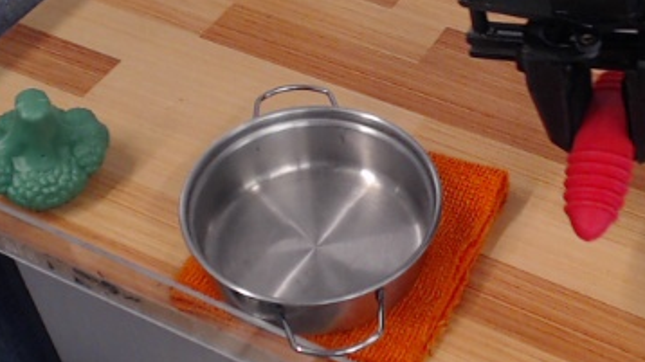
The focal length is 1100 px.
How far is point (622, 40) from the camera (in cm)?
38.1
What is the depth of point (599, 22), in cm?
36.2
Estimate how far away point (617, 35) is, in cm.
38.3
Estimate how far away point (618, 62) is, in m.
0.383
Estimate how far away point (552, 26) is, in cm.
38.2
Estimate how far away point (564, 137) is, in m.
0.408
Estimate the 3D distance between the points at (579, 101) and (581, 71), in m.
0.012
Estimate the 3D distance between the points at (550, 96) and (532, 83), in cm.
0.8
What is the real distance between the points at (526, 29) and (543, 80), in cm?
1.9
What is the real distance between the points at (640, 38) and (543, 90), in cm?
3.9
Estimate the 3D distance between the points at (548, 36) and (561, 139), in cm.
4.5
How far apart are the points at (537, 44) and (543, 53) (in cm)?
0.4
